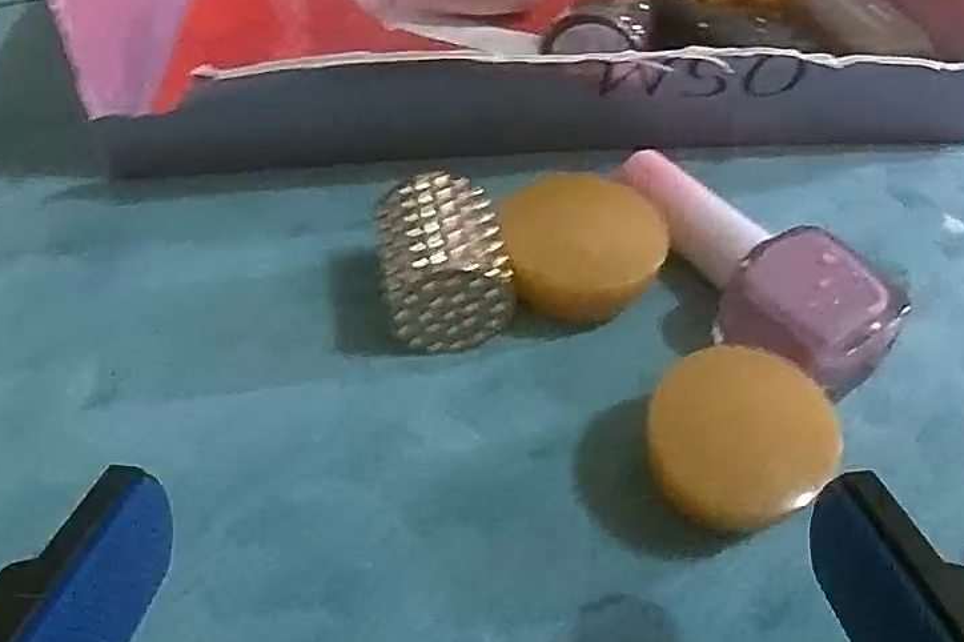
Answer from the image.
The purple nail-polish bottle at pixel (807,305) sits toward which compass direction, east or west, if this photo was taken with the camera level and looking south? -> west
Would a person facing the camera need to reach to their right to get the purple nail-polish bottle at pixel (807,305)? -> no
